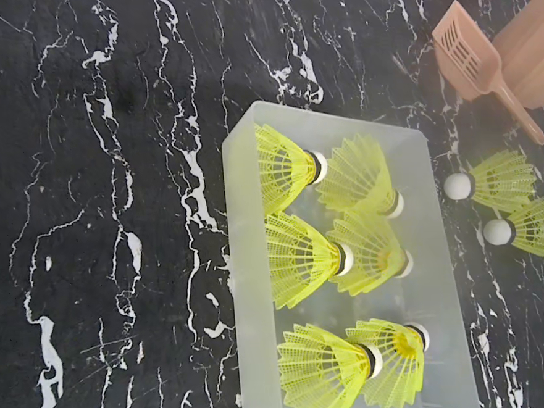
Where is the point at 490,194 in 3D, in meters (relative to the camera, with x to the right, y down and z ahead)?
(0.223, -0.007, 0.439)

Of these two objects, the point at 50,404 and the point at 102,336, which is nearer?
the point at 50,404

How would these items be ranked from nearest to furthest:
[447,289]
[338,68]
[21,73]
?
[21,73], [447,289], [338,68]

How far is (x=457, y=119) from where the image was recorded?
505 mm

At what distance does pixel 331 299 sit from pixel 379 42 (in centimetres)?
28.6

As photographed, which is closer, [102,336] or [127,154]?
[102,336]

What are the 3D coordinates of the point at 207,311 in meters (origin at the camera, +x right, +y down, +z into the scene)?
(-0.047, 0.072, 0.289)

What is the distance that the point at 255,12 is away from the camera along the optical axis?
40.1 centimetres

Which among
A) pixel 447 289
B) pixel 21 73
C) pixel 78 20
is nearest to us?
pixel 21 73

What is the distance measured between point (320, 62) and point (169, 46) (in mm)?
153

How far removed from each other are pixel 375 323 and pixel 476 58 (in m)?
0.387

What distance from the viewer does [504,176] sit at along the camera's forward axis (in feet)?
1.427

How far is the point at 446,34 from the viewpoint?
20.63 inches

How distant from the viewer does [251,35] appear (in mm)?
389

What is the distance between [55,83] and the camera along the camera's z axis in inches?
11.30

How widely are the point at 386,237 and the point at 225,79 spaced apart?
18.1 cm

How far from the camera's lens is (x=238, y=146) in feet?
1.005

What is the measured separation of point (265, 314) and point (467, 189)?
279 millimetres

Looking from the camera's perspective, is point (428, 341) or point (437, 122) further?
point (437, 122)

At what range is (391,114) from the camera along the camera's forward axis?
1.480 feet

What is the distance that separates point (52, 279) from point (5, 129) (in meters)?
0.096

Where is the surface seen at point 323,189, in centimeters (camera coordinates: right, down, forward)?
(4.3, -1.0, 35.8)

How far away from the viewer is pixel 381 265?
0.319m
